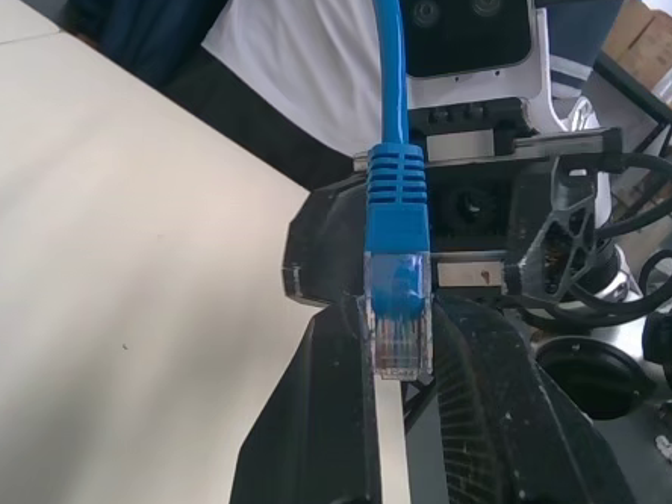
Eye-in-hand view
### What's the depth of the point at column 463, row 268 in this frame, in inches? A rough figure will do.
6

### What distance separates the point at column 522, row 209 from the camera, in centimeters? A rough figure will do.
15

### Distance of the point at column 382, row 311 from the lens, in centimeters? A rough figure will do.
10

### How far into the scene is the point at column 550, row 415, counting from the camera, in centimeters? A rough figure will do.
6

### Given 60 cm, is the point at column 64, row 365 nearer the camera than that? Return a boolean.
true

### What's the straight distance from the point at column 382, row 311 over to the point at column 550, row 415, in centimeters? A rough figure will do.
4

